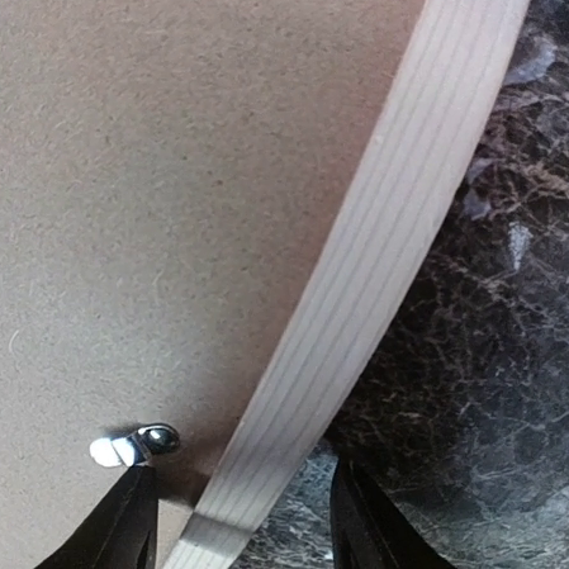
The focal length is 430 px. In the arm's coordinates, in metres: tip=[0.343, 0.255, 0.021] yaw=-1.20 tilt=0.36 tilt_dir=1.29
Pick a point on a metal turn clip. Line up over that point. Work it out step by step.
Metal turn clip: at (136, 446)
Going straight down, the gripper lands at: (245, 485)
Gap right in the picture ≈ -0.029 m
Gap up in the picture ≈ 0.006 m
Picture right, in the arm's axes = (cos(yaw), sin(yaw)) = (cos(-1.20), sin(-1.20)) = (0.362, -0.932)
Picture up, in the arm's axes = (-sin(yaw), cos(yaw)) = (0.932, 0.362)
Move = gap right × picture right + gap up × picture up = -0.029 × (0.362, -0.932) + 0.006 × (0.932, 0.362) = (-0.005, 0.029) m
Target = tip + move = (0.343, 0.255) + (-0.005, 0.029) = (0.338, 0.284) m
Distance to move = √((-0.005)² + 0.029²) = 0.029 m
Lined up before moving (within 0.02 m)? 0.029 ≥ 0.02, so no
